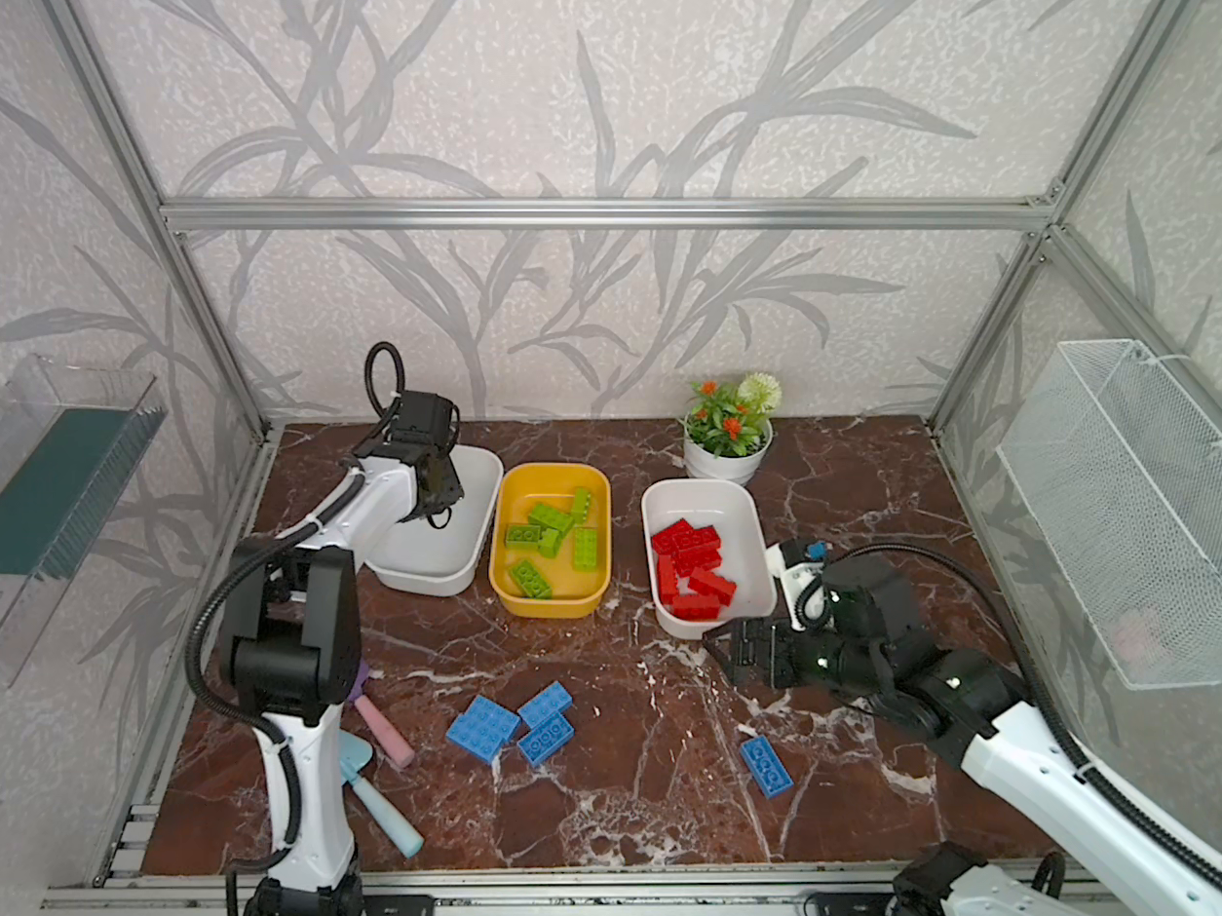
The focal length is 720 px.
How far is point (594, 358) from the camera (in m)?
1.179
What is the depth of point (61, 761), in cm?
80.8
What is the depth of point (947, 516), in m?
1.112
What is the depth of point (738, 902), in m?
0.780
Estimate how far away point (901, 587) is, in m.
0.581
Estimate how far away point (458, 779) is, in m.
0.859
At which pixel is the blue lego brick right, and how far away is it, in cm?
(769, 772), 84.3 cm
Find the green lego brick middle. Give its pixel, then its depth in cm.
(587, 556), 103.3 cm
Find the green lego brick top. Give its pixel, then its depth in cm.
(559, 518), 108.2 cm
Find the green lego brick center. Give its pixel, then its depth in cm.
(533, 583), 100.2 cm
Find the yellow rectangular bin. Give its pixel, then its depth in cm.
(576, 592), 102.0 cm
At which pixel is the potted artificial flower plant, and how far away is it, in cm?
(727, 431), 101.5 cm
